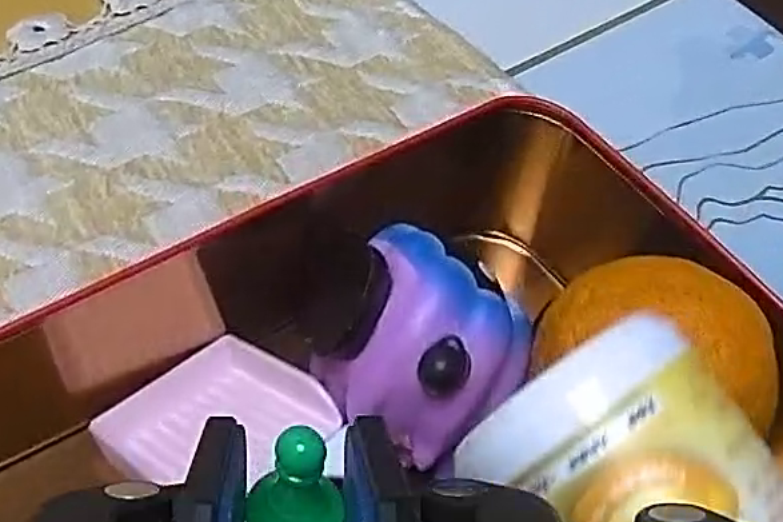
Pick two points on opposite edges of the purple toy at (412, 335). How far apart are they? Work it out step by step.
Physical span ~ 4.1 cm
Endpoints: (340, 410), (475, 272)
Apparent span = sqrt((475 - 340)**2 + (410 - 272)**2) = 193 px
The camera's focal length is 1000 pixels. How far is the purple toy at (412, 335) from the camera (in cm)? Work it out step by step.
Depth = focal length * physical span / apparent span = 1000 * 4.1 / 193 = 21.2 cm
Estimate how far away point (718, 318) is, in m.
0.184
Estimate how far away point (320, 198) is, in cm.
22.1
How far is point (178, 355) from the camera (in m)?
0.232
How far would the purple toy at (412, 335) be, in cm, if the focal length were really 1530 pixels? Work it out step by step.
Depth = focal length * physical span / apparent span = 1530 * 4.1 / 193 = 32.5 cm
